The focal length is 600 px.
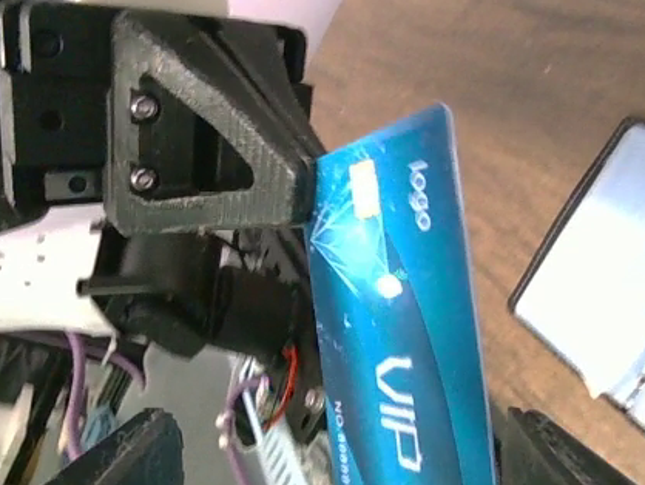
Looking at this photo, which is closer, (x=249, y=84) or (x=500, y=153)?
(x=249, y=84)

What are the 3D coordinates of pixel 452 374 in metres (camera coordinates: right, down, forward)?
(0.023, 0.023, 0.107)

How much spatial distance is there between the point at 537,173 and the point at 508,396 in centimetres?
11.2

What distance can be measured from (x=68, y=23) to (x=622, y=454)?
23.6 centimetres

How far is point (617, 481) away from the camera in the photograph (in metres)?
0.070

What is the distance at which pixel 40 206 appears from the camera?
0.627ft

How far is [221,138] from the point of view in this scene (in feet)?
0.603

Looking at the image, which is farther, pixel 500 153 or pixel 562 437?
pixel 500 153

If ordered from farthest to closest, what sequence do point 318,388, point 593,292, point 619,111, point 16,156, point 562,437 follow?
point 318,388 > point 619,111 > point 593,292 > point 16,156 > point 562,437

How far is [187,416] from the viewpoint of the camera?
1.962 feet

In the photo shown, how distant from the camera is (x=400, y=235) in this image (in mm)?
113

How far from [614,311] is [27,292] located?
1.096 ft

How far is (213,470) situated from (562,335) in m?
0.355

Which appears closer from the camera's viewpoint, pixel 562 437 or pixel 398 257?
pixel 562 437

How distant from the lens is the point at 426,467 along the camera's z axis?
11.4cm

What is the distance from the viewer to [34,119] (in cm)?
17.6

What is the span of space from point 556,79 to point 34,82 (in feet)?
0.835

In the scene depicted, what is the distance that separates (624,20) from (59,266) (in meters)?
0.350

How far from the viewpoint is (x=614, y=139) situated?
0.880 feet

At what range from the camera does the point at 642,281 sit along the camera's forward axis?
0.742ft

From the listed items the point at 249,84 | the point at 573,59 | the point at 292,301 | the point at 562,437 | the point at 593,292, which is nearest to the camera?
the point at 562,437

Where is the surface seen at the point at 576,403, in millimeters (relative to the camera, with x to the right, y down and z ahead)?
(104, 66, 245)

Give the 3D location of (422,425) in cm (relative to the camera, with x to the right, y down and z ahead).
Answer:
(1.9, 3.4, 11.4)
